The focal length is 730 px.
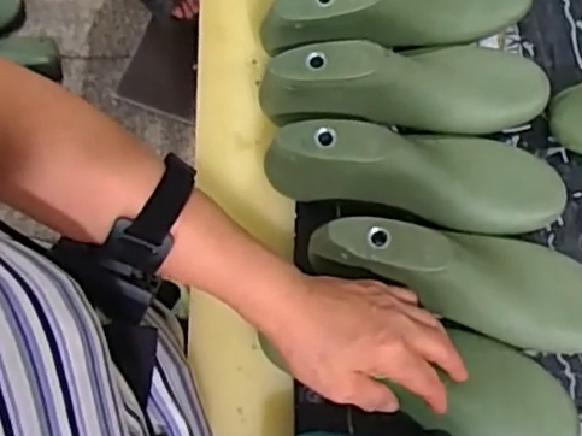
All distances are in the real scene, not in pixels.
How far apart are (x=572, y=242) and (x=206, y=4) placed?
1.259 ft

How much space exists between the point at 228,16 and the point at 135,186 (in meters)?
0.292

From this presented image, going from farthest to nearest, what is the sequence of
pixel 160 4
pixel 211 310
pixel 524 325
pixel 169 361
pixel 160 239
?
pixel 160 4, pixel 211 310, pixel 524 325, pixel 169 361, pixel 160 239

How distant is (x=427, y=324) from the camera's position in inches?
19.41

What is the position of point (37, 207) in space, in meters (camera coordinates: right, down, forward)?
(-0.140, -0.006, 0.412)

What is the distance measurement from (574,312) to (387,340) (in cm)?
18.0

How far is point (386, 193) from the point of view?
552mm

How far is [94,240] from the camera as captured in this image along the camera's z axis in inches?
16.81

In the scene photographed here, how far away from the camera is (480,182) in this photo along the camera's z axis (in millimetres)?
559

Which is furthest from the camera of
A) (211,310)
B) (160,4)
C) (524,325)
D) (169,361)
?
(160,4)

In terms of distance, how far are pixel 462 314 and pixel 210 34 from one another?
0.327 meters

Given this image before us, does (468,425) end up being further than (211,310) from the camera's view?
No

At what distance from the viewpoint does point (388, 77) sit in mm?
548

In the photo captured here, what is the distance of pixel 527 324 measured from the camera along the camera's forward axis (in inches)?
21.25

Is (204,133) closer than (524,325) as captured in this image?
No

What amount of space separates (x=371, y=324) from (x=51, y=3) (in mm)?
1211

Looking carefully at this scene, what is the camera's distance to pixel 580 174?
0.612 meters

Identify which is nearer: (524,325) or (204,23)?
(524,325)

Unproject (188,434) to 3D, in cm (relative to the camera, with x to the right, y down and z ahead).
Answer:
(-6.4, 13.5, 47.3)

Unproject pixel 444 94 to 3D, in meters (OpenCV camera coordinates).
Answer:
(0.122, -0.099, 0.573)

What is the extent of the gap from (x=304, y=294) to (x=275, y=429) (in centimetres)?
16.0

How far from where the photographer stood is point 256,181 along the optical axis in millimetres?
623

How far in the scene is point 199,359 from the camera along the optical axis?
1.941ft
